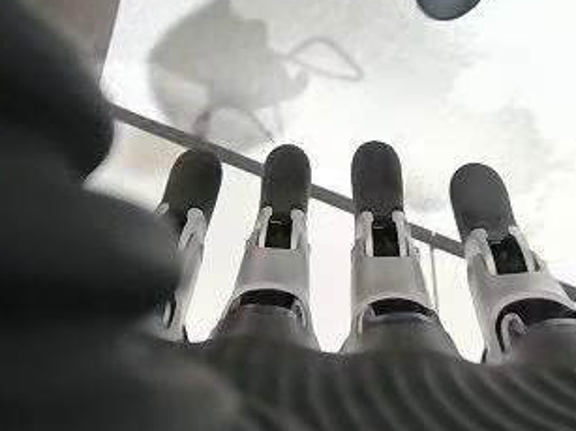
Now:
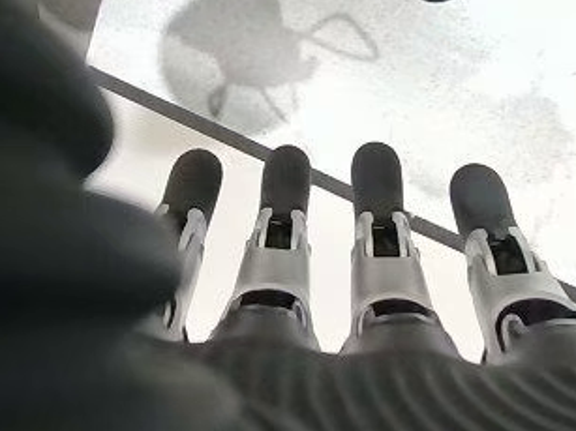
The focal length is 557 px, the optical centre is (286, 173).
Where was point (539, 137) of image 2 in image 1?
[554, 149]
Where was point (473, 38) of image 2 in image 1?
[480, 52]
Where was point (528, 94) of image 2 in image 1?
[540, 107]
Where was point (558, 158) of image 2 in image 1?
[574, 169]
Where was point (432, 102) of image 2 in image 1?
[445, 119]
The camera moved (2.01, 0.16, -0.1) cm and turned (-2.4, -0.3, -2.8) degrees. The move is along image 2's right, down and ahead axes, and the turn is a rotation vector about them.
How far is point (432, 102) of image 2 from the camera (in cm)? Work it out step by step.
Same point in image 1: (445, 119)
Lens distortion: small
Without the rotation = (445, 119) rotated by (2.4, 0.3, 2.8) degrees = (452, 103)
Disparity in x = 452 - 432 = 20 px
Pixels from centre = 452 - 286 = 166 px
Depth = (focal length * move right - pixels from centre * move ahead) / disparity = (557 * 2.01 - 166 * (-0.1)) / 20 = (1119.57 - (-16.6)) / 20 = 1136.17 / 20 = 56.8 cm
